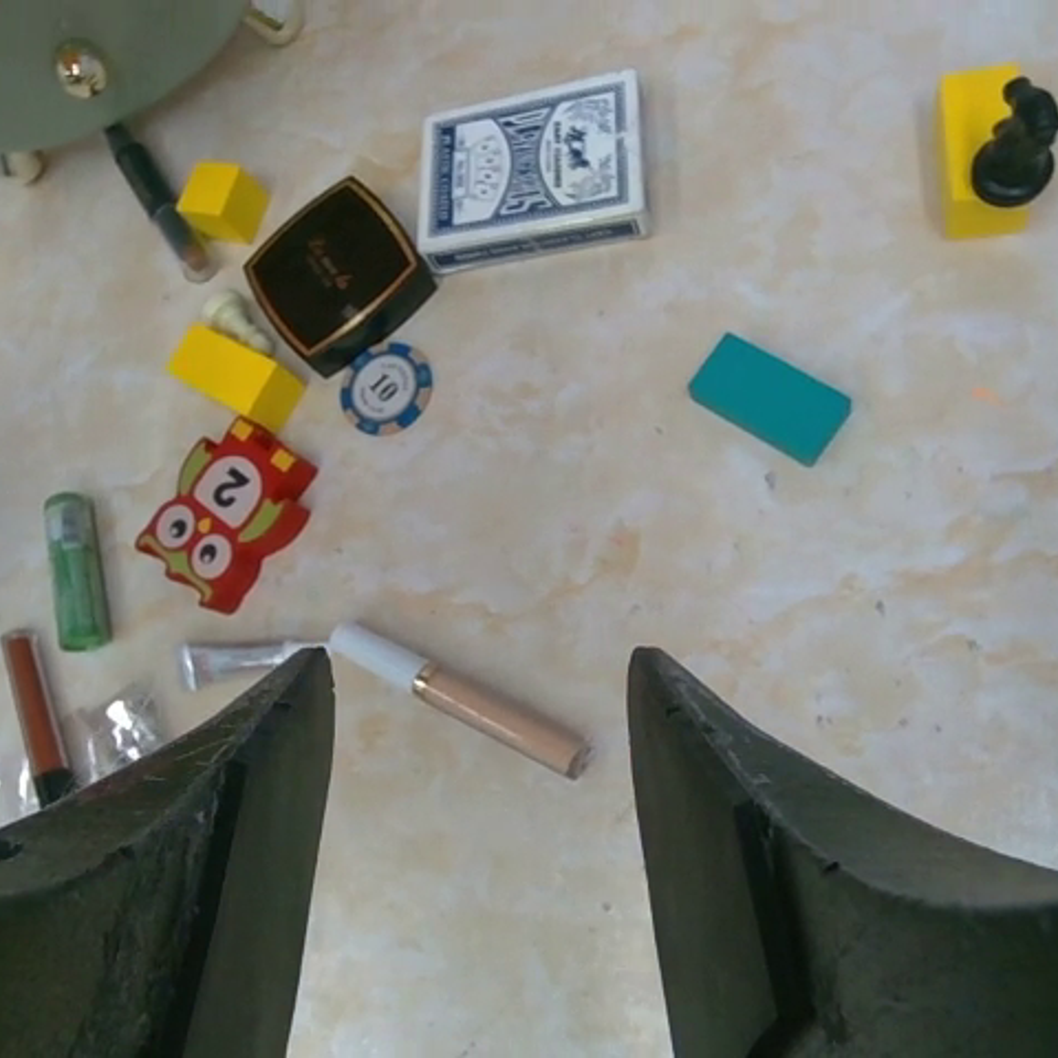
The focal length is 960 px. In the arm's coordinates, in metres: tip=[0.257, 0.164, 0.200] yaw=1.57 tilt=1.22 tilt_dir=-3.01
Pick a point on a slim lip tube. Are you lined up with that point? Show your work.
Slim lip tube: at (501, 717)
Going straight down, the gripper lands at: (673, 768)
Error right in the picture ≈ -0.057 m
Error up in the picture ≈ 0.018 m
Picture right, in the arm's axes = (cos(yaw), sin(yaw)) = (cos(1.57), sin(1.57)) = (0.001, 1.000)
Picture up, in the arm's axes = (-sin(yaw), cos(yaw)) = (-1.000, 0.001)
Move = error right × picture right + error up × picture up = -0.057 × (0.001, 1.000) + 0.018 × (-1.000, 0.001) = (-0.018, -0.057) m
Goal = tip + move = (0.257, 0.164) + (-0.018, -0.057) = (0.239, 0.107) m
Distance to move = √((-0.018)² + (-0.057)²) = 0.060 m
Lined up (within 0.02 m)? 0.060 ≥ 0.02, so no
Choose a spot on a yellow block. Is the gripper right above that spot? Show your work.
Yellow block: at (214, 364)
Going straight down, the gripper lands at: (673, 768)
Error right in the picture ≈ -0.173 m
Error up in the picture ≈ 0.162 m
Picture right, in the arm's axes = (cos(yaw), sin(yaw)) = (cos(1.57), sin(1.57)) = (0.001, 1.000)
Picture up, in the arm's axes = (-sin(yaw), cos(yaw)) = (-1.000, 0.001)
Move = error right × picture right + error up × picture up = -0.173 × (0.001, 1.000) + 0.162 × (-1.000, 0.001) = (-0.162, -0.173) m
Goal = tip + move = (0.257, 0.164) + (-0.162, -0.173) = (0.095, -0.009) m
Distance to move = √((-0.162)² + (-0.173)²) = 0.237 m
Lined up (within 0.02 m)? 0.237 ≥ 0.02, so no
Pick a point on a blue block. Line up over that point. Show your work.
Blue block: at (748, 386)
Going straight down, the gripper lands at: (673, 768)
Error right in the picture ≈ 0.036 m
Error up in the picture ≈ 0.127 m
Picture right, in the arm's axes = (cos(yaw), sin(yaw)) = (cos(1.57), sin(1.57)) = (0.001, 1.000)
Picture up, in the arm's axes = (-sin(yaw), cos(yaw)) = (-1.000, 0.001)
Move = error right × picture right + error up × picture up = 0.036 × (0.001, 1.000) + 0.127 × (-1.000, 0.001) = (-0.127, 0.036) m
Goal = tip + move = (0.257, 0.164) + (-0.127, 0.036) = (0.130, 0.200) m
Distance to move = √((-0.127)² + 0.036²) = 0.132 m
Lined up to begin with (within 0.02 m)? 0.132 ≥ 0.02, so no
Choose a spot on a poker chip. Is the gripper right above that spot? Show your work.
Poker chip: at (391, 375)
Going straight down, the gripper lands at: (673, 768)
Error right in the picture ≈ -0.104 m
Error up in the picture ≈ 0.157 m
Picture right, in the arm's axes = (cos(yaw), sin(yaw)) = (cos(1.57), sin(1.57)) = (0.001, 1.000)
Picture up, in the arm's axes = (-sin(yaw), cos(yaw)) = (-1.000, 0.001)
Move = error right × picture right + error up × picture up = -0.104 × (0.001, 1.000) + 0.157 × (-1.000, 0.001) = (-0.157, -0.104) m
Goal = tip + move = (0.257, 0.164) + (-0.157, -0.104) = (0.100, 0.060) m
Distance to move = √((-0.157)² + (-0.104)²) = 0.188 m
Lined up (within 0.02 m)? 0.188 ≥ 0.02, so no
